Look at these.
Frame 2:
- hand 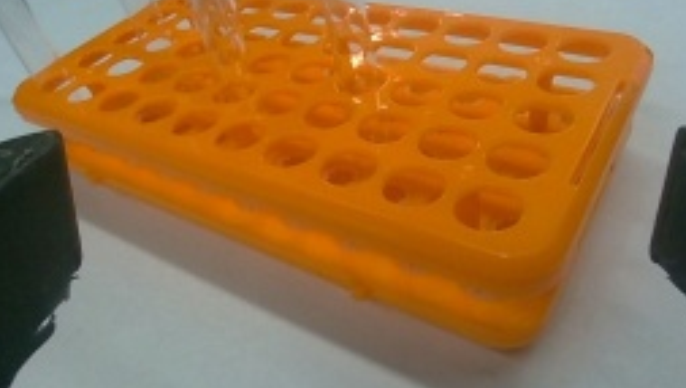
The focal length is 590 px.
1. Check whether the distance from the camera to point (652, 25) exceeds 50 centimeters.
no
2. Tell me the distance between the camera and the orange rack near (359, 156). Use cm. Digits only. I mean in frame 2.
18.8
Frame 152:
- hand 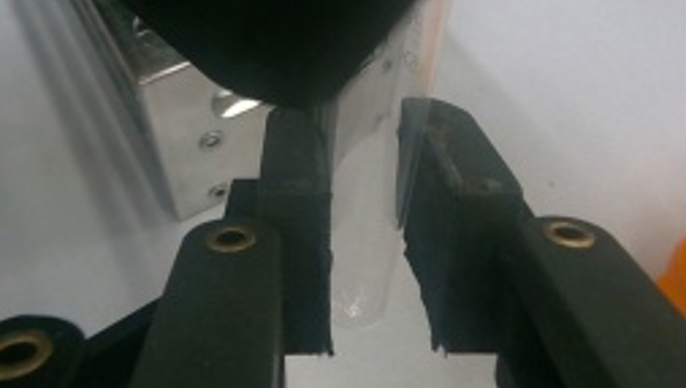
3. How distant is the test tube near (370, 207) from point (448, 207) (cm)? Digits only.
1.7
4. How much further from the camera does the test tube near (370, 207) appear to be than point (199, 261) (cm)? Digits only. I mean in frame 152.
2.4
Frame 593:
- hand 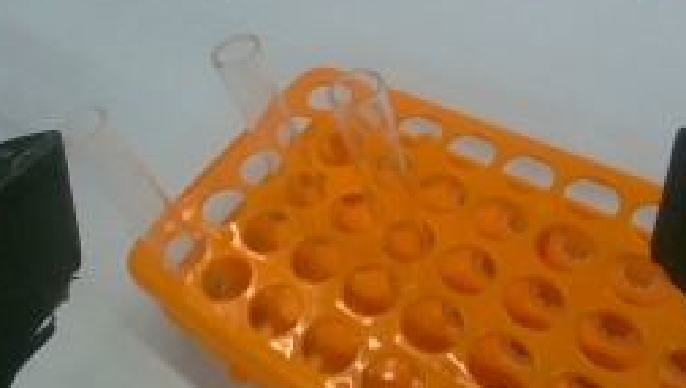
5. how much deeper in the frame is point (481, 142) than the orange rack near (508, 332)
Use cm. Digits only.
5.3
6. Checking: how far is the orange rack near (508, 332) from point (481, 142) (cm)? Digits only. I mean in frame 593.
8.1
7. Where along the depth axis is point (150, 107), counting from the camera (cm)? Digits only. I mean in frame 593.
33.6
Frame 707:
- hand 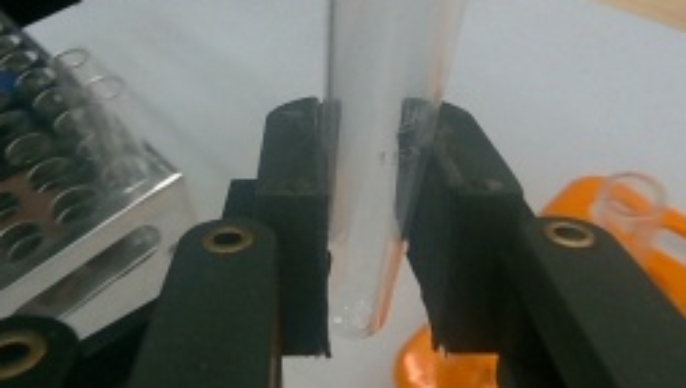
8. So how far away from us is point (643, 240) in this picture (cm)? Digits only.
21.9
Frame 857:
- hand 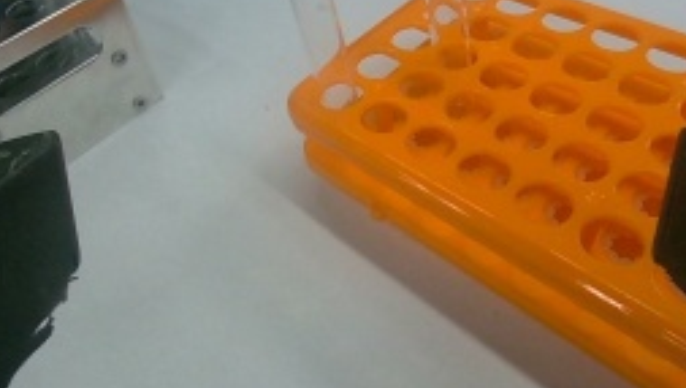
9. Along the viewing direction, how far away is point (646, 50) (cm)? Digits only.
22.8
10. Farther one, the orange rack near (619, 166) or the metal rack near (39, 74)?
metal rack
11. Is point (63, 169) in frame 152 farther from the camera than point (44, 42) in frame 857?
no
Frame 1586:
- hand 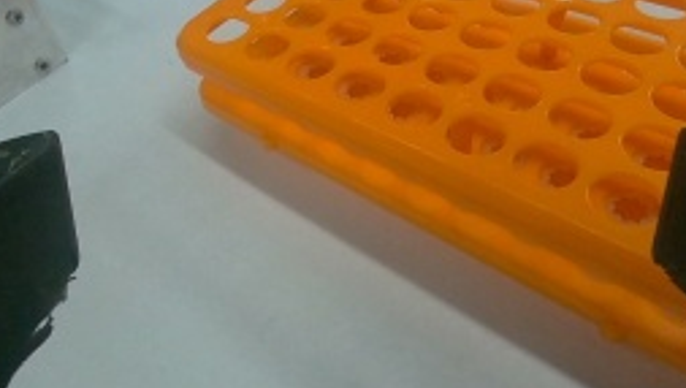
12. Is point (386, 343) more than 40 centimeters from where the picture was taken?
no
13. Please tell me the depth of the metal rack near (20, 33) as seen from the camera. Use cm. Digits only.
28.6
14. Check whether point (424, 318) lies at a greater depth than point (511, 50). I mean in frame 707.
no
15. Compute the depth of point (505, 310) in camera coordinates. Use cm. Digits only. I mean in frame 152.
8.2
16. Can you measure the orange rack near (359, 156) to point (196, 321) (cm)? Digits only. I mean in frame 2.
8.3
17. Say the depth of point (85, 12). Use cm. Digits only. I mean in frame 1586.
34.2
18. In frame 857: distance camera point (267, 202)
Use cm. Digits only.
26.5
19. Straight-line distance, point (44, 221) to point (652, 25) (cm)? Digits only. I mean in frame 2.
32.3
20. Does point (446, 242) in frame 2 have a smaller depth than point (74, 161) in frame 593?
yes
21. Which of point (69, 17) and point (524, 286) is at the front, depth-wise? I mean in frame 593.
point (524, 286)
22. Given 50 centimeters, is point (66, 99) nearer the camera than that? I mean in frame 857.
yes
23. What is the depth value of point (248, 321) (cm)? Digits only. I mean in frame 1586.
20.4
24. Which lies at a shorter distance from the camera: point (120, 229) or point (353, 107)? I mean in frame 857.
point (353, 107)
